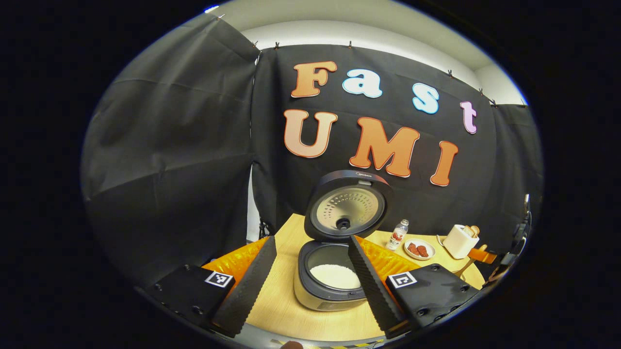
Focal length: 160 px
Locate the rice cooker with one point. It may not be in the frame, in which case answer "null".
(330, 291)
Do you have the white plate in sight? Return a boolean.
True
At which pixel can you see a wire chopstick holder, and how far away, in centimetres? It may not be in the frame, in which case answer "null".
null
